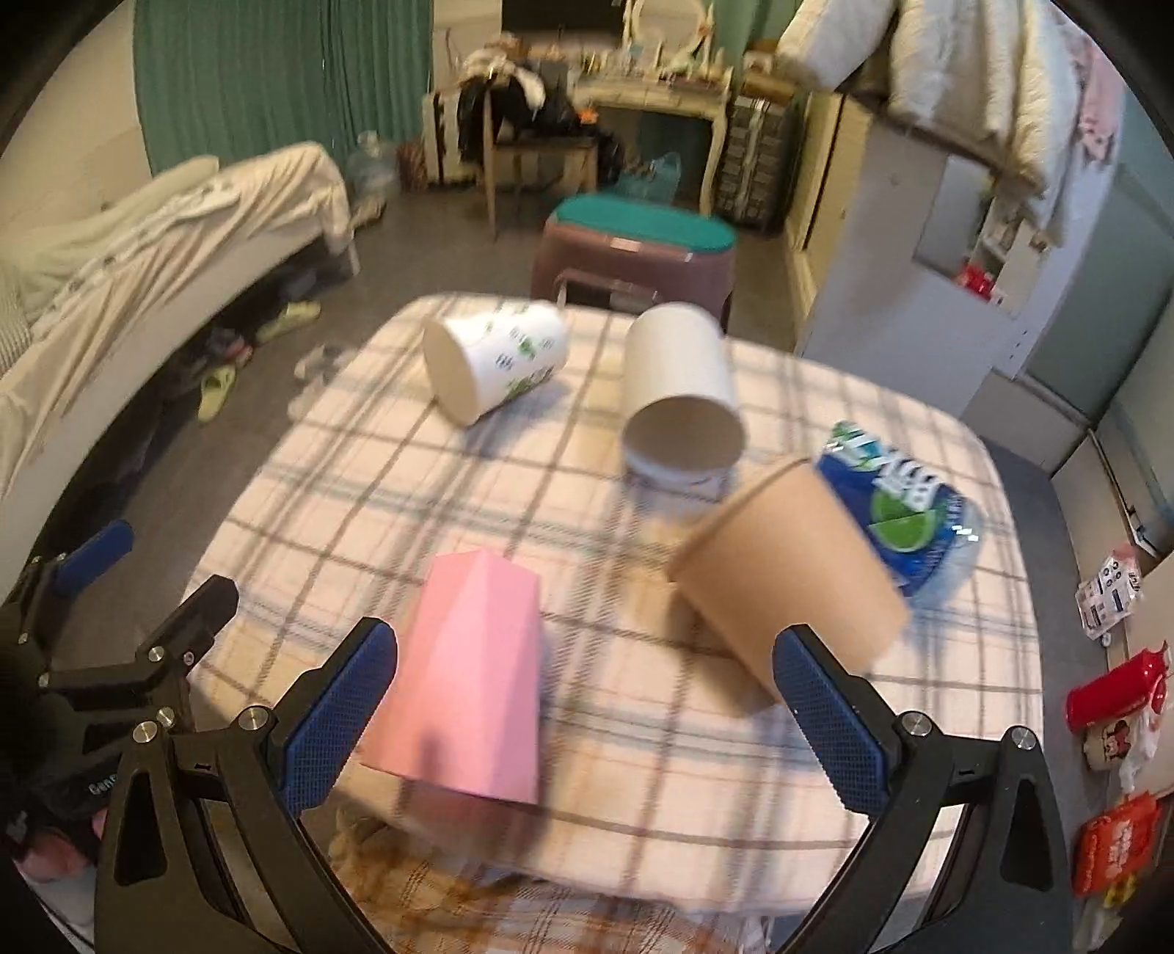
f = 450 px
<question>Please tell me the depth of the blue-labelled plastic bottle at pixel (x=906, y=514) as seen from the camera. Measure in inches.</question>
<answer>It's about 7.4in away.</answer>
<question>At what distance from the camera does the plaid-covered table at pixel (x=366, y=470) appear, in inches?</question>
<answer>Roughly 10.5in from the viewpoint.</answer>
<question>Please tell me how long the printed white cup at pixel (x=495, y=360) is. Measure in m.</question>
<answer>Best guess, 0.096m.</answer>
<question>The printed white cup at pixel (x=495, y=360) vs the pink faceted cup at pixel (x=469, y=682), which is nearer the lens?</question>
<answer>The pink faceted cup is closest.</answer>
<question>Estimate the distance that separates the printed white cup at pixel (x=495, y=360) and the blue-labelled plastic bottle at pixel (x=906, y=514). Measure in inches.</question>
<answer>Close to 9.6in.</answer>
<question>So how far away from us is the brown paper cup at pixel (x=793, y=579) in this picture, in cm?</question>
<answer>I'd say 15.4cm.</answer>
